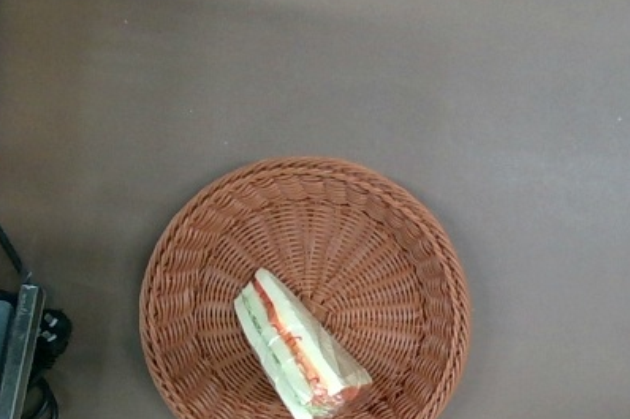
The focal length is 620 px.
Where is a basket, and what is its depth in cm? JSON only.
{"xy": [369, 260], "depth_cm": 58.4}
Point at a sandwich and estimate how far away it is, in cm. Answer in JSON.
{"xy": [315, 377], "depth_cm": 50.0}
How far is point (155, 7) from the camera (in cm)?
55.4
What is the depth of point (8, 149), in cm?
56.6
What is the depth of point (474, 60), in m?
0.575
